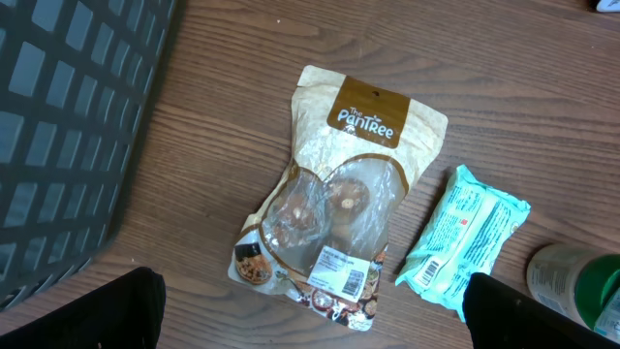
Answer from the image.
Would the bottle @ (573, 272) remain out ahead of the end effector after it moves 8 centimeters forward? Yes
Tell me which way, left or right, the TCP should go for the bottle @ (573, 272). right
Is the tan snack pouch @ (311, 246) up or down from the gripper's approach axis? down
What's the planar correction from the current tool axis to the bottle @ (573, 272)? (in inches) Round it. right 9; down 4
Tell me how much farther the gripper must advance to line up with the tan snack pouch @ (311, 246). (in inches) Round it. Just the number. 6
